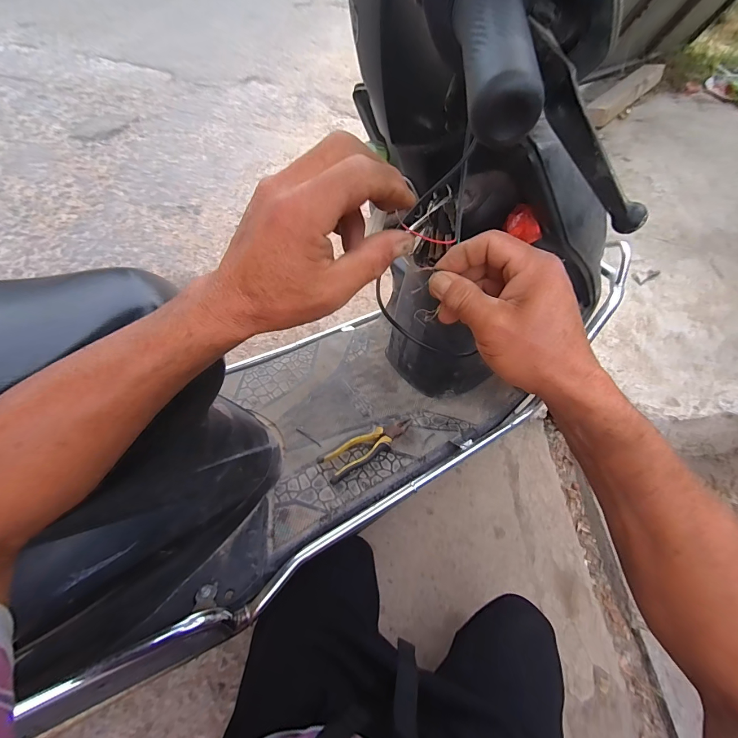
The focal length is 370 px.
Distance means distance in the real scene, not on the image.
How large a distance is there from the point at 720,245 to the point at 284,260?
1.978m

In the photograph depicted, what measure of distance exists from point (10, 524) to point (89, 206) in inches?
76.00

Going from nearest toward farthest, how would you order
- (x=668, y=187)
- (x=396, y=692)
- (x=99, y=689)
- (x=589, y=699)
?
(x=99, y=689)
(x=396, y=692)
(x=589, y=699)
(x=668, y=187)

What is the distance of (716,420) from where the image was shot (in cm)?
101.9

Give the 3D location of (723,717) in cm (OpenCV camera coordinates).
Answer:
(21.2, 20.9, 22.2)

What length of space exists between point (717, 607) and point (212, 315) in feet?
1.149

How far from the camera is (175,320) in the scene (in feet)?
0.749

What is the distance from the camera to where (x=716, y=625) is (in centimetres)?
22.0

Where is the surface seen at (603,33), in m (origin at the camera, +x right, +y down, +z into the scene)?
(0.164, -0.235, 0.259)

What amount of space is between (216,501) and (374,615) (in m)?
0.391

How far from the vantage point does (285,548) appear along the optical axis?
0.558 metres

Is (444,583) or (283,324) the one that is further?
(444,583)

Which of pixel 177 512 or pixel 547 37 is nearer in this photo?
pixel 547 37

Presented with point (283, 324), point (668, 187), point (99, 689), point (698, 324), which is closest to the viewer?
point (283, 324)

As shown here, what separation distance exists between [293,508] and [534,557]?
66.4 cm

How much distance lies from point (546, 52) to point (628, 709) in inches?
45.01

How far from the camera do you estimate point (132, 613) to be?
1.507 feet

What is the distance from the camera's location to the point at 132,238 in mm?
1516

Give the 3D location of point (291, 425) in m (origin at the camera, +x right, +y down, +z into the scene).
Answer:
(-0.149, 0.109, 0.714)

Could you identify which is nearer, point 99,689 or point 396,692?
point 99,689

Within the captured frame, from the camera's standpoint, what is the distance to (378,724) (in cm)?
49.9

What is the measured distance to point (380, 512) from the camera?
1.969 ft

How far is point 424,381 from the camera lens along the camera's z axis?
772 mm
